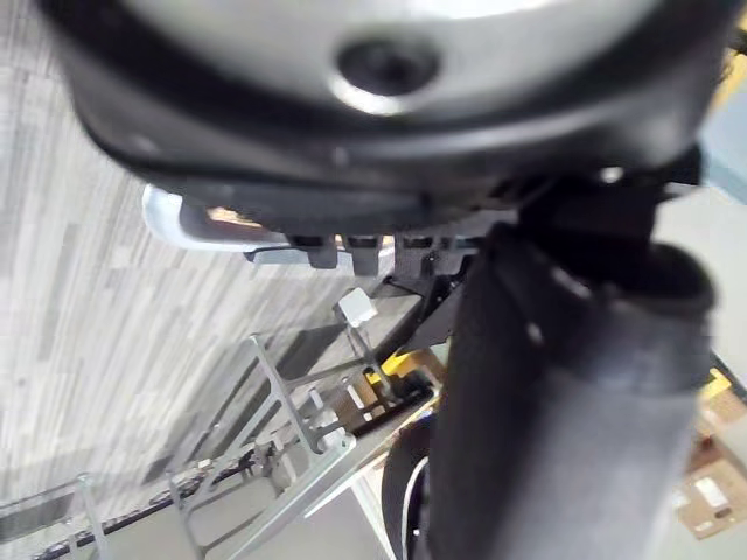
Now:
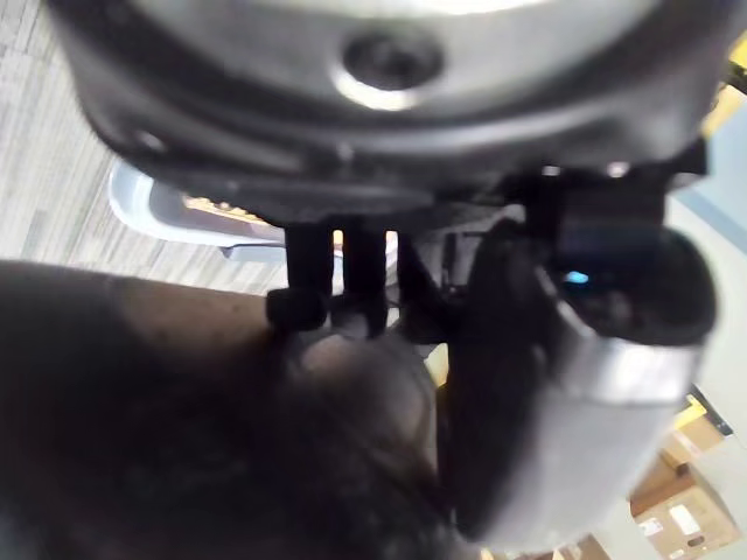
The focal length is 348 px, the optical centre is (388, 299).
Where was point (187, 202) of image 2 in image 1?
[211, 214]
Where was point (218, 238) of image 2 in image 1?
[241, 245]
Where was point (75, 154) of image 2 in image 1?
[99, 169]
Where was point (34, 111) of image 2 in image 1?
[59, 132]
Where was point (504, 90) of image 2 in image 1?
moved
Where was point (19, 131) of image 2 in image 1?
[46, 151]
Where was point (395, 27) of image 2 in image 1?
moved
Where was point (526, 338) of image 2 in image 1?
on the gripper
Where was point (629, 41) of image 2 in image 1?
on the gripper
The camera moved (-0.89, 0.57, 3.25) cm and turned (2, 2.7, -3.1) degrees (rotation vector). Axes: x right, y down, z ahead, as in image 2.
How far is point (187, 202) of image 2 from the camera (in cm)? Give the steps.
In image 1: (211, 214)
Lens distortion: small
Corrected for the turn = (211, 214) rotated by (-2, -2.7, 3.1) degrees = (196, 215)
Disparity in y = 215 - 202 = 13 px
Pixels from centre = 215 - 299 = -84 px
Depth = (focal length * move down - pixels from centre * move ahead) / disparity = (348 * 0.57 - (-84) * 3.25) / 13 = (198.36 - (-273)) / 13 = 471.36 / 13 = 36.3 cm
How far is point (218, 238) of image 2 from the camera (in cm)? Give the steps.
In image 1: (241, 245)
Lens distortion: small
Corrected for the turn = (241, 245) rotated by (-2, -2.7, 3.1) degrees = (225, 248)
Disparity in y = 248 - 238 = 10 px
Pixels from centre = 248 - 299 = -51 px
Depth = (focal length * move down - pixels from centre * move ahead) / disparity = (348 * 0.57 - (-51) * 3.25) / 10 = (198.36 - (-165.75)) / 10 = 364.11 / 10 = 36.4 cm
